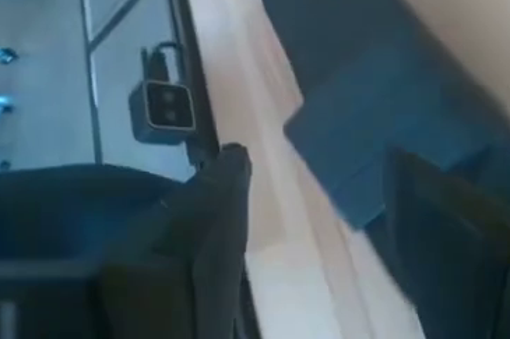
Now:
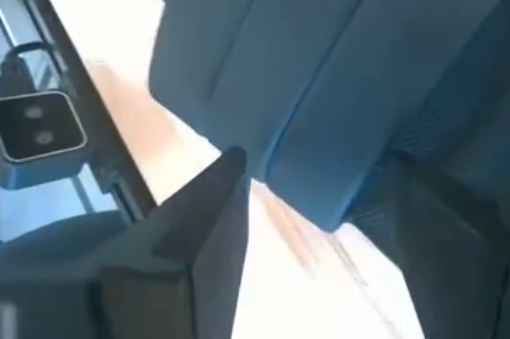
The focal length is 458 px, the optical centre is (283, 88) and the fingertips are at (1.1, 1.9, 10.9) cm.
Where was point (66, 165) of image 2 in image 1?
[175, 137]
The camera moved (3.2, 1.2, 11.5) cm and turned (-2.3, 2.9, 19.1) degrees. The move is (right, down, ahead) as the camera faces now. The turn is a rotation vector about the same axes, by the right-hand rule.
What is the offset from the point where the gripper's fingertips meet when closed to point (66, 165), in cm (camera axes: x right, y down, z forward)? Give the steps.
Same point in image 1: (175, 137)
Lens distortion: small
With the camera's turn undone = (175, 137) rotated by (2.3, -2.9, -19.1) degrees = (170, 156)
Shift in x = 170 - 66 = 104 px
Pixels from centre = 170 - 283 = -113 px
Depth = (focal length · move right - pixels from centre · move ahead) / shift = (458 · 3.2 - (-113) · 11.5) / 104 = (1465.6 - (-1299.5)) / 104 = 2765.1 / 104 = 26.6 cm
Right of the camera = (x - centre x) · depth / focal length = (66 - 283) · 26.6 / 458 = -12.6 cm
Down from the camera = (y - centre y) · depth / focal length = (165 - 88) · 26.6 / 458 = 4.5 cm
From the fingertips = (right, down, depth) - fingertips = (-12.6, 4.5, 26.6) - (1.1, 1.9, 10.9) = (-13.7, 2.6, 15.7) cm
Between the fingers? no
